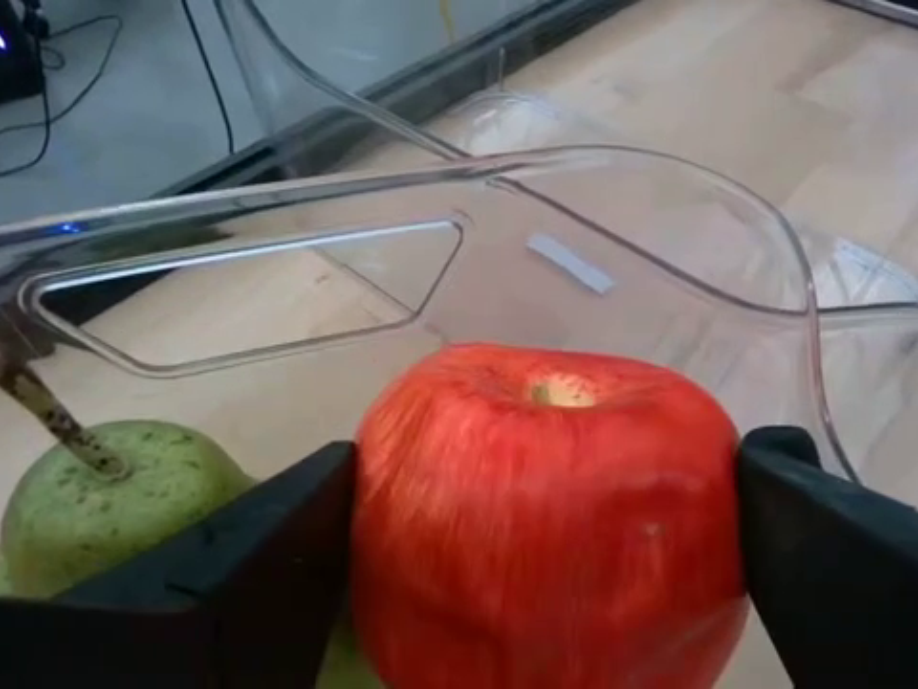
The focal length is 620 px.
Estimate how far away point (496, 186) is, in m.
0.274
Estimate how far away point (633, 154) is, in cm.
29.2
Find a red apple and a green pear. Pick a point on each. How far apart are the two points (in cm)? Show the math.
Red apple: at (547, 506), depth ≈ 8.2 cm
Green pear: at (98, 500), depth ≈ 8.8 cm
Gap across the image ≈ 6.4 cm
Depth gap = 8.8 - 8.2 = 0.6 cm
Total distance = √(gap across the image² + depth gap²) = √(6.4² + 0.6²) = 6.4 cm
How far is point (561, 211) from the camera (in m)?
0.265
